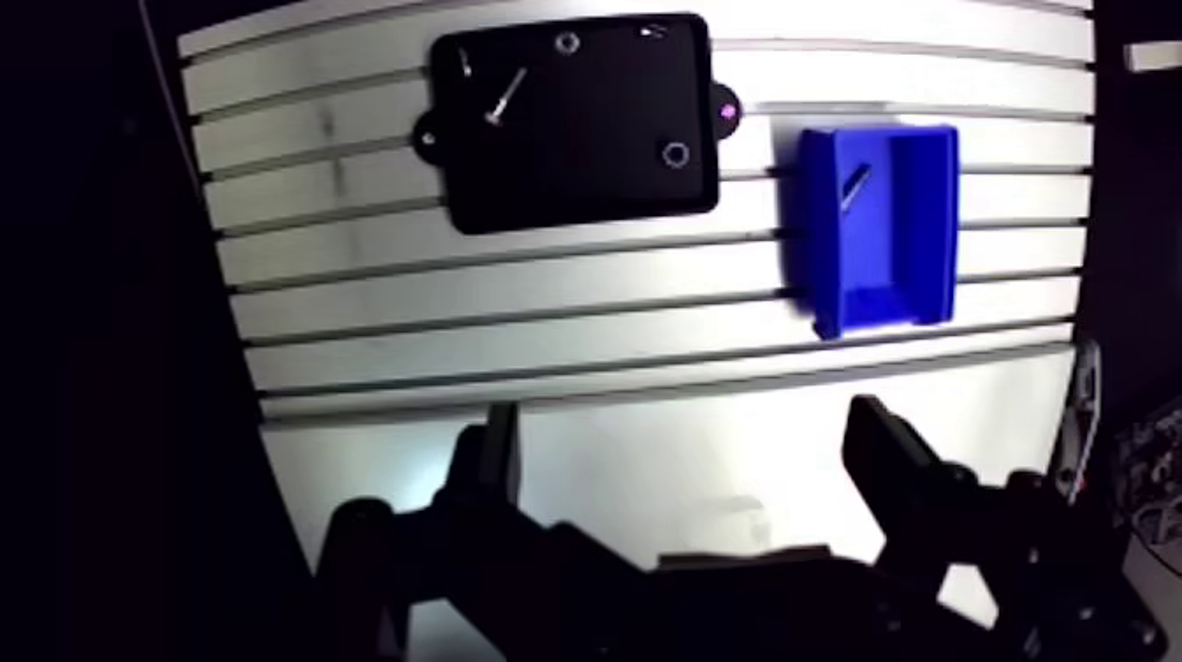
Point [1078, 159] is 0 mm above the table.
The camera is 506 mm above the table.
